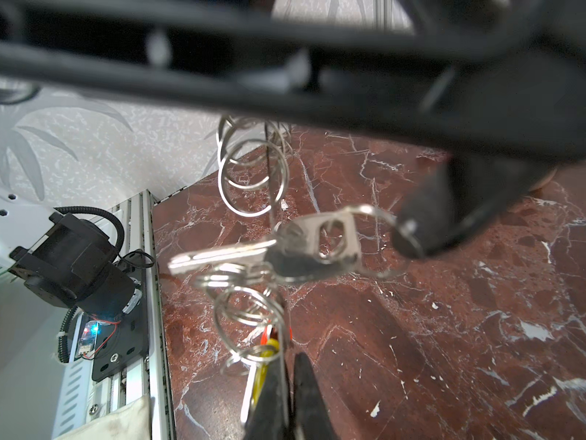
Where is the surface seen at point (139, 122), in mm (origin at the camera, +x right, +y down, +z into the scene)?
(-340, -201, 539)

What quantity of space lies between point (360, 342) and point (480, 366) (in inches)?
4.01

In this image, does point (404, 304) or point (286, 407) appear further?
point (404, 304)

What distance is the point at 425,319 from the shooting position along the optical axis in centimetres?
25.7

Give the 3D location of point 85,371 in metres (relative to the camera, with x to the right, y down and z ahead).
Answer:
(-0.274, 0.186, 0.315)

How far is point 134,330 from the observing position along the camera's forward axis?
329 mm

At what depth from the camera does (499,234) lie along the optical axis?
29.7 centimetres

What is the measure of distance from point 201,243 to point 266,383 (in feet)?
1.255

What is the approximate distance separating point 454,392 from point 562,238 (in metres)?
0.205

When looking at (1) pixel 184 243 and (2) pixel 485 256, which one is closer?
(2) pixel 485 256

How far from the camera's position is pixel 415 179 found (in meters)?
0.391

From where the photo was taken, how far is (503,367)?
0.712 feet

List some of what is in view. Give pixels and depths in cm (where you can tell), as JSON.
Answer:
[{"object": "yellow tag", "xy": [268, 352], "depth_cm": 8.8}, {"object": "silver key", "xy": [218, 257]}]

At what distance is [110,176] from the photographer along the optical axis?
0.564 m

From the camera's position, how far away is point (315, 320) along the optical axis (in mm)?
286

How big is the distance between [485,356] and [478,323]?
0.029 meters

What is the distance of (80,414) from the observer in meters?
0.279

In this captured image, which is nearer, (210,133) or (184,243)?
(184,243)
